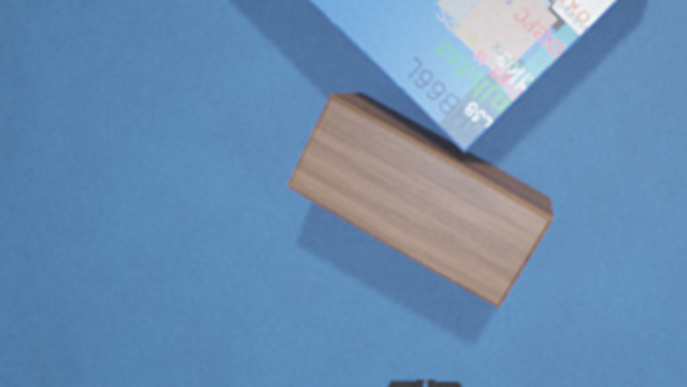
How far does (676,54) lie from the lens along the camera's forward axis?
19.3cm

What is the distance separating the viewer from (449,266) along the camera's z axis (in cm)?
19.1

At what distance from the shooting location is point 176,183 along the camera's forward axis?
261 millimetres

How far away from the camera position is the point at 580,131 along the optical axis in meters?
0.208

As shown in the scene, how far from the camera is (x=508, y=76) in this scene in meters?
0.178

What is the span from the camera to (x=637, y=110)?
0.201 meters

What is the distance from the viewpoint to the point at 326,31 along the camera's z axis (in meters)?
0.230

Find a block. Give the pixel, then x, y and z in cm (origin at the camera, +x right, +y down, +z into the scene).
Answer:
(422, 195), at (2.4, 0.1, 18.9)

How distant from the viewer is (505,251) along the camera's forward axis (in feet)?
0.605
